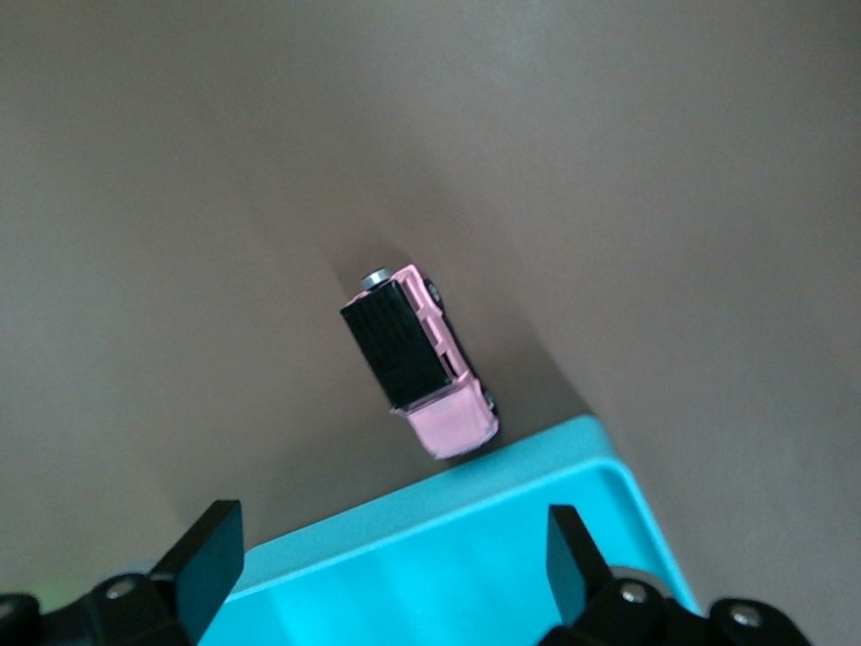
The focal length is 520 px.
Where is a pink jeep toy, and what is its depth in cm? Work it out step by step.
Pixel: (396, 319)
Opposite edges: (374, 272), (466, 451)
Apparent size = √((466 − 374)² + (451 − 272)²) = 201 px
Actual size ≈ 13.1 cm
Distance = focal length × actual size ÷ apparent size = 520 × 13.1 ÷ 201 = 33.9 cm
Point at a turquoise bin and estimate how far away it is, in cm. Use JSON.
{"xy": [435, 564], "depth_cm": 37.9}
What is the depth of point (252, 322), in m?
0.388
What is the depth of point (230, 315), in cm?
39.2
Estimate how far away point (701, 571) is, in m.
0.341
